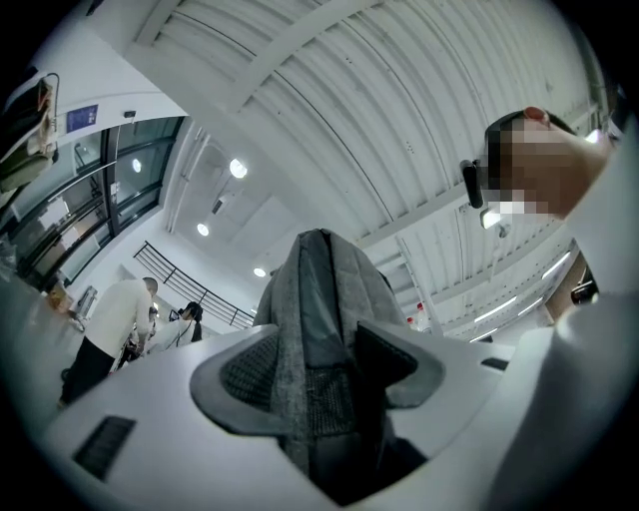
Depth reading at the spot at pixel (239,314)? Tell me briefly.
Answer: The range from the camera to the spot at pixel (239,314) is 17.9ft.
Depth reading at the spot at pixel (433,147)? Tell me briefly.
Answer: The range from the camera to the spot at pixel (433,147) is 3.4ft.
Depth reading at the spot at pixel (411,186)? Tell me briefly.
Answer: The range from the camera to the spot at pixel (411,186) is 4.4ft.
Depth reading at the spot at pixel (432,313)? Tell me briefly.
Answer: The range from the camera to the spot at pixel (432,313) is 1.2ft.
Depth reading at the spot at pixel (384,252)? Tell me briefly.
Answer: The range from the camera to the spot at pixel (384,252) is 6.3ft.
